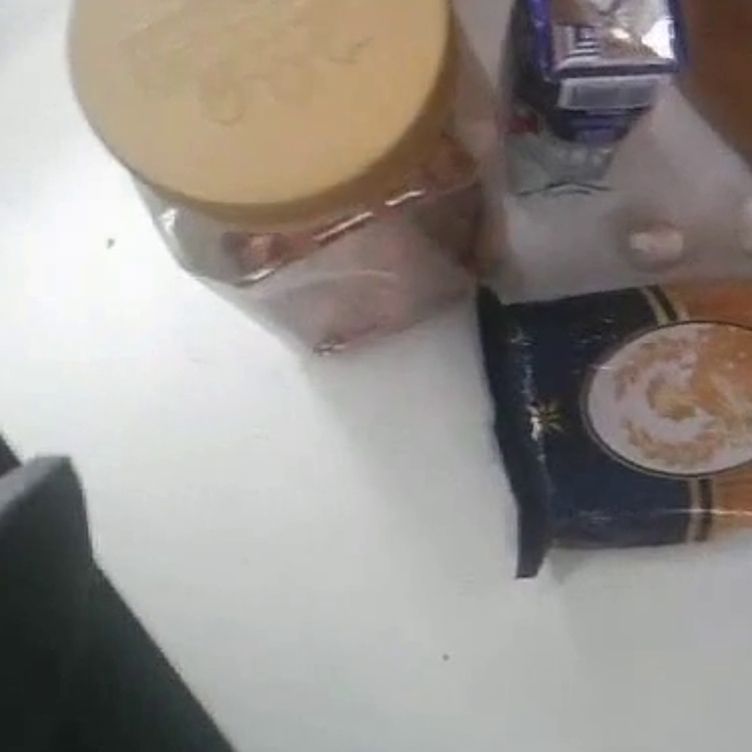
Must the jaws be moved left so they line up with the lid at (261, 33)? Yes
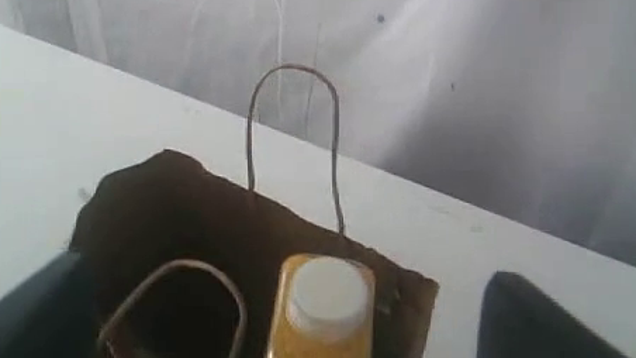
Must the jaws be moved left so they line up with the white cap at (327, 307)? No
